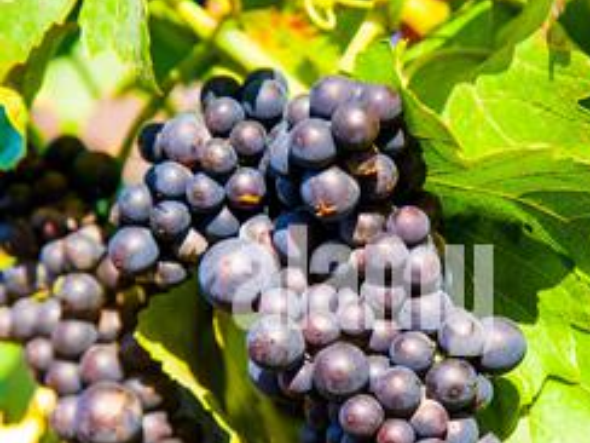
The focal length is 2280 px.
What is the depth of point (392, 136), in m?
0.533
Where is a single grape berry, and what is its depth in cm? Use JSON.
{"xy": [107, 415], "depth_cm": 57.8}
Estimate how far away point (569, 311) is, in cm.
55.7
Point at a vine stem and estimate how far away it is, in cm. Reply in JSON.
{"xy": [378, 6], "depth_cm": 58.6}
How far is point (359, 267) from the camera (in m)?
0.534
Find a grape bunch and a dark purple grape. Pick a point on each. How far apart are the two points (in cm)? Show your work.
Grape bunch: at (344, 318), depth ≈ 52.7 cm
Dark purple grape: at (235, 274), depth ≈ 53.9 cm
Gap in the image plane ≈ 2.8 cm
Depth gap = 53.9 - 52.7 = 1.2 cm
Straight-line distance = √(gap in the image plane² + depth gap²) = √(2.8² + 1.2²) = 3.0 cm
